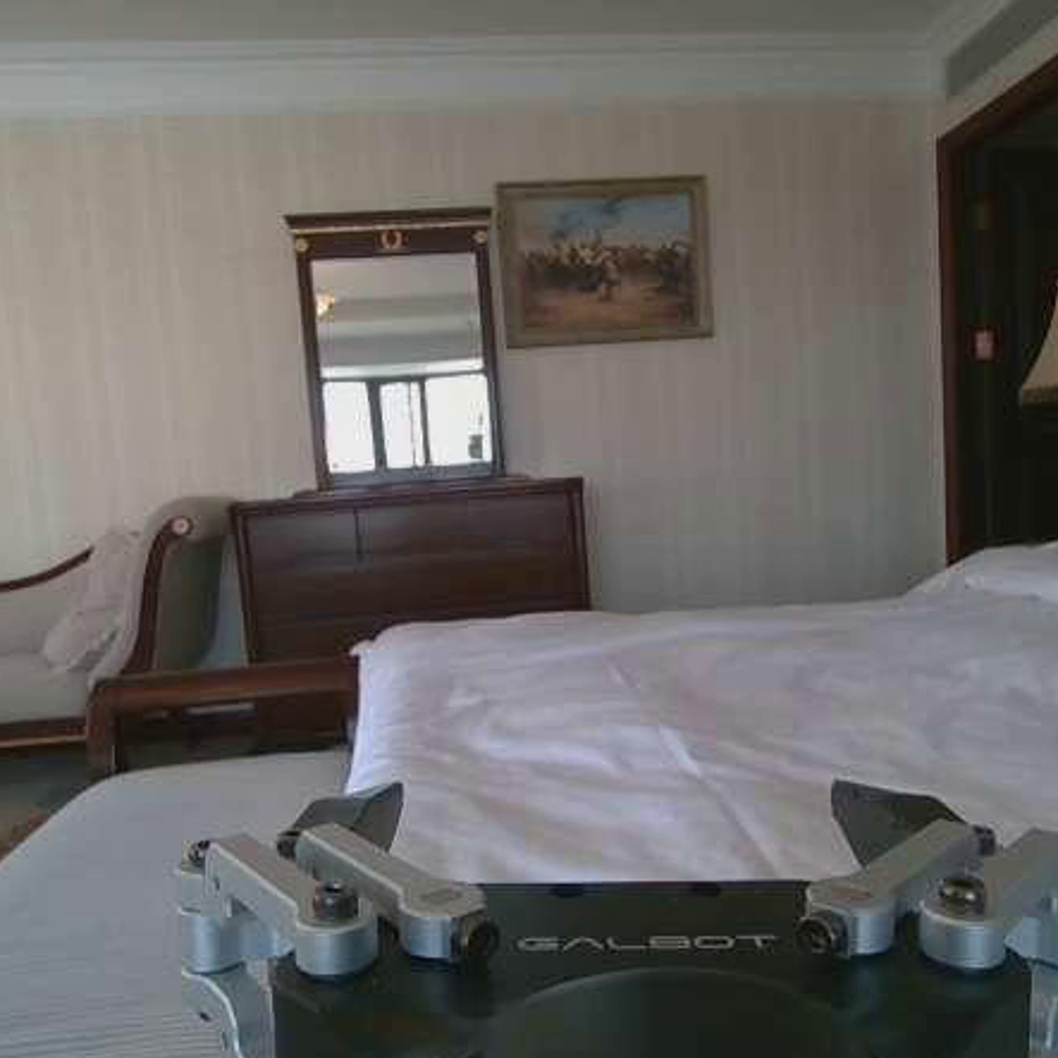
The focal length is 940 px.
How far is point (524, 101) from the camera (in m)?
3.493
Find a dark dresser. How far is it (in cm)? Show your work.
Position in the image: (342, 562)
Edge pixels: (242, 582), (583, 544)
Apparent span = √((583 − 242)² + (582 − 544)²) = 343 px
Physical span ≈ 112.7 cm
Distance from the camera = focal length × physical span / apparent span = 940 × 112.7 / 343 = 308.9 cm
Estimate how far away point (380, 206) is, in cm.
346.4
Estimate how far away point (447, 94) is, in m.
3.451
